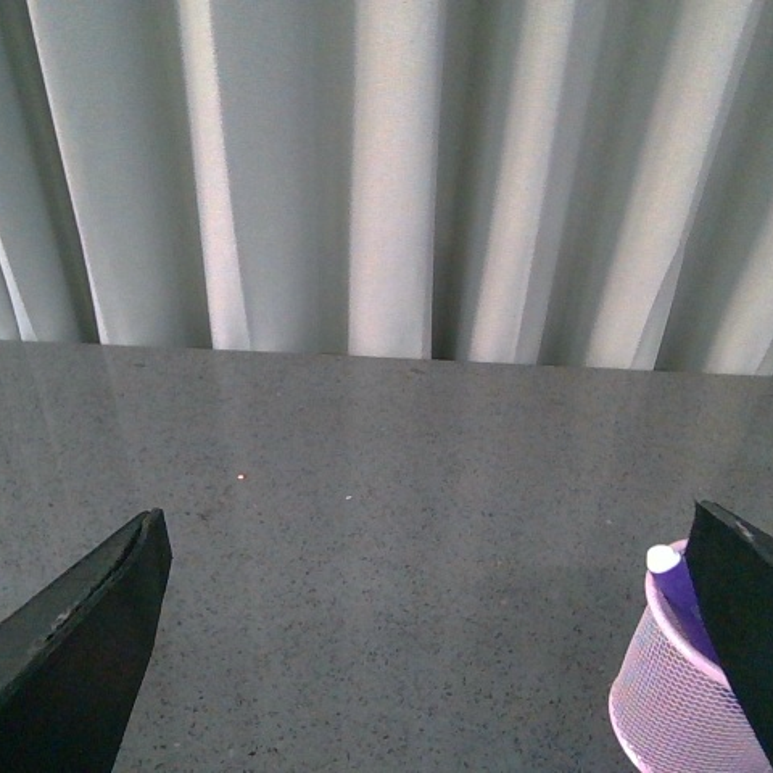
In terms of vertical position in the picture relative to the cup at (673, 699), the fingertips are further up.
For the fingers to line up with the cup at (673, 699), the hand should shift 13 cm to the right.
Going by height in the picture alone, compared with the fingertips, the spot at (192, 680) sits lower.
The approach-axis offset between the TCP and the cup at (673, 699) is 10 cm.
